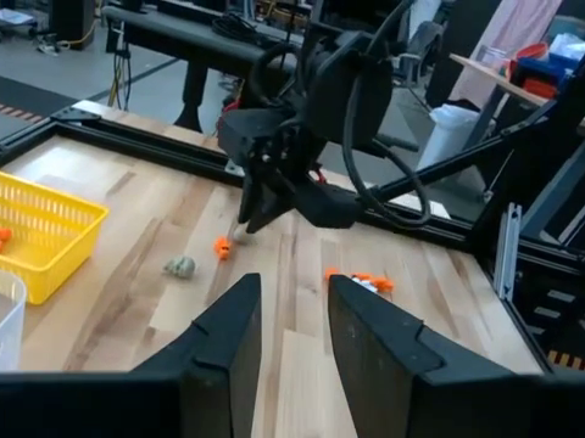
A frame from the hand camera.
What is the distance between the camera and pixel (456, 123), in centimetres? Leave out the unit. 331.3
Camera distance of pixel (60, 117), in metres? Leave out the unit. 0.619
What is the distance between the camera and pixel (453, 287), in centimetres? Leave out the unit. 58.6
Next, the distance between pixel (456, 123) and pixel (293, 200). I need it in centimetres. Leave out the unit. 331.7
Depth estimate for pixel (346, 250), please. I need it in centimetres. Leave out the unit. 58.3
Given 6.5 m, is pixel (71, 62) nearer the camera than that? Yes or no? yes
